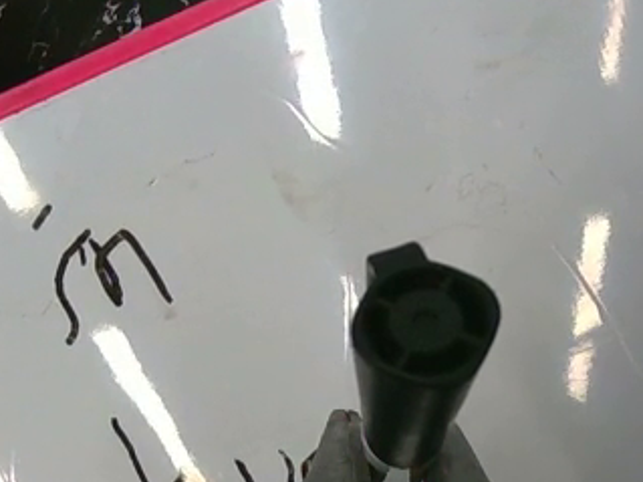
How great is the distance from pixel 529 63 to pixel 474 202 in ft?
0.120

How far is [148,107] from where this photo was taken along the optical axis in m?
0.214

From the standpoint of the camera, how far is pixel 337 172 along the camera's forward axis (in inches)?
8.18

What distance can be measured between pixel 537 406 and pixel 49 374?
0.135 m

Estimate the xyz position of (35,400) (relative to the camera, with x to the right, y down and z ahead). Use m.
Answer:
(-0.079, 0.045, 0.227)

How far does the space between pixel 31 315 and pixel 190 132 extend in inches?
2.65

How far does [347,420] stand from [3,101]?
138 mm

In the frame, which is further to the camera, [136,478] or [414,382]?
[136,478]

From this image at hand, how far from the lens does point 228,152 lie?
212mm

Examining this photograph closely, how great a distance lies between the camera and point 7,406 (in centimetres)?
22.8

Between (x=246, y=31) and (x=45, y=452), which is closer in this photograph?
(x=246, y=31)

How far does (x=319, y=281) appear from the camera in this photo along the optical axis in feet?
0.696

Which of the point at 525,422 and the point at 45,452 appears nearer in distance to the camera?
the point at 525,422

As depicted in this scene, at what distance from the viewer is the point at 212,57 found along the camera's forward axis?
0.689 feet

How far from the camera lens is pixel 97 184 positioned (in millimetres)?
218

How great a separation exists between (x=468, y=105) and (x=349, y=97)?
0.030 m

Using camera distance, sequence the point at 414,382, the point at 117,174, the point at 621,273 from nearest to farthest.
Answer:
the point at 414,382
the point at 621,273
the point at 117,174

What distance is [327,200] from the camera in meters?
0.209

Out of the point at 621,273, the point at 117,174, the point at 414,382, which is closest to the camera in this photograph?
the point at 414,382

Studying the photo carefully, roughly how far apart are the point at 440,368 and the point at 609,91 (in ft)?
0.486

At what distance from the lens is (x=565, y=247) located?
19.9 cm

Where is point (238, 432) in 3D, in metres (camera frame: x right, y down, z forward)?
(-0.023, 0.053, 0.220)

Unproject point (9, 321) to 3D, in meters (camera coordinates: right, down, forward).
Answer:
(-0.085, 0.023, 0.226)
